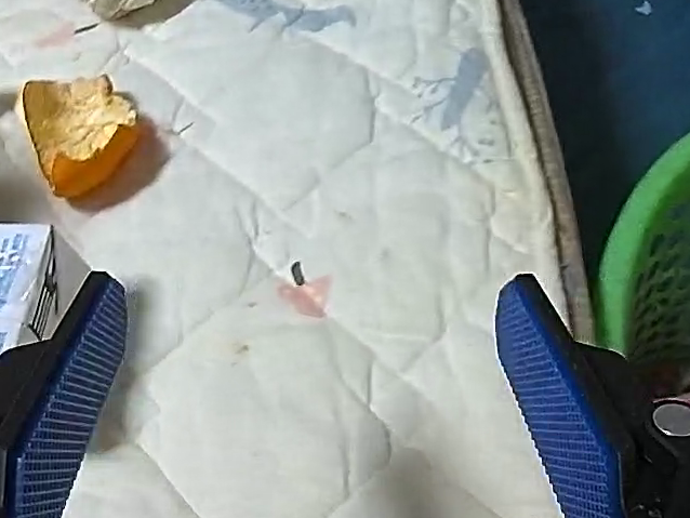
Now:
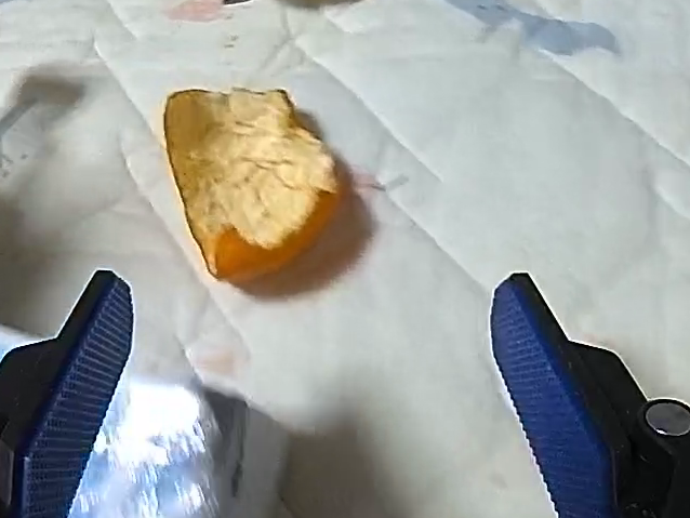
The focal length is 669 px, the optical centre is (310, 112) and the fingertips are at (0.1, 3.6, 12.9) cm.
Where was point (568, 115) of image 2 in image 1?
[310, 66]
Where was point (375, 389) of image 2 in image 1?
[163, 252]
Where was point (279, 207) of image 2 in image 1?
[95, 139]
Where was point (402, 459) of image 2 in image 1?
[183, 295]
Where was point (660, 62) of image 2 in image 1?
[387, 23]
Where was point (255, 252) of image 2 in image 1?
[76, 166]
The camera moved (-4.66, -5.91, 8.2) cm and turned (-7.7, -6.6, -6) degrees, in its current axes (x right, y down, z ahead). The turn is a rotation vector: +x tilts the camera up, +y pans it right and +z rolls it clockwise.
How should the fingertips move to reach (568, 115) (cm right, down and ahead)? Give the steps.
In image 1: (310, 66)
Lens distortion: too large to triangulate
Depth by eye ≈ 21.0 cm
Right of the camera ≈ 8.5 cm
Down from the camera ≈ 0.1 cm
Offset = (right, down, depth) - fingertips = (8.5, 0.1, 21.0) - (0.1, 3.6, 12.9) = (8.4, -3.5, 8.1) cm
Between the fingers? no
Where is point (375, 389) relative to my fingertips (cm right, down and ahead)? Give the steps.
In image 1: (163, 252)
Lens distortion: noticeable, but triangulation still works here
With the camera's turn undone = (163, 252) rotated by (7.7, 6.6, 6) degrees = (235, 147)
Shift in y = 147 - 389 = -242 px
Pixels from centre = 147 - 112 = 35 px
Depth = (focal length × move down - pixels from centre × move ahead) / shift = (669 × (-5.91) - 35 × 8.2) / (-242) = (-3953.79 - 287) / (-242) = -4240.79 / (-242) = 17.5 cm
Right of the camera ≈ 1.8 cm
Down from the camera ≈ 7.8 cm
Offset = (right, down, depth) - fingertips = (1.8, 7.8, 17.5) - (0.1, 3.6, 12.9) = (1.7, 4.2, 4.6) cm
Between the fingers? no
